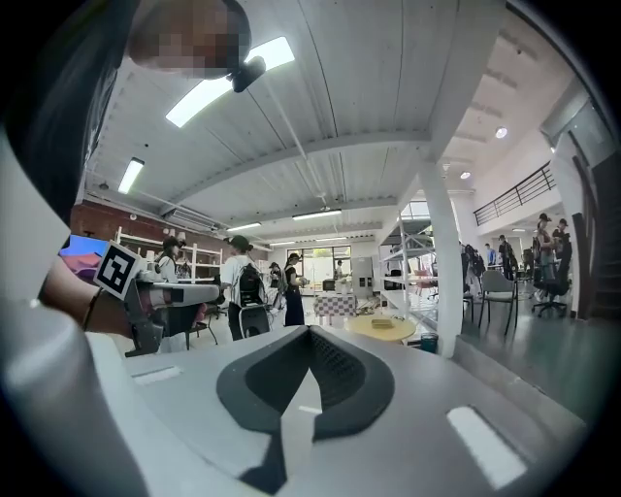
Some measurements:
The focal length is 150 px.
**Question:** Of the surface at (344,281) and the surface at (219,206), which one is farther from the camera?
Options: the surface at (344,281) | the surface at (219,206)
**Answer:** the surface at (219,206)

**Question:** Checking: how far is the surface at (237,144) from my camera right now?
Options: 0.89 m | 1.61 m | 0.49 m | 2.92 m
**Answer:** 1.61 m

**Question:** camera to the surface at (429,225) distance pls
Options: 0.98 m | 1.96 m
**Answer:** 1.96 m

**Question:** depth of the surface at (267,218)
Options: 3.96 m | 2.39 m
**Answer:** 3.96 m

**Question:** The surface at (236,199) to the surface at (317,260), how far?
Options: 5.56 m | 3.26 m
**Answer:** 3.26 m

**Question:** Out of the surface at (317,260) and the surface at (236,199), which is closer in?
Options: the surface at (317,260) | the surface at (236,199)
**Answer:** the surface at (236,199)

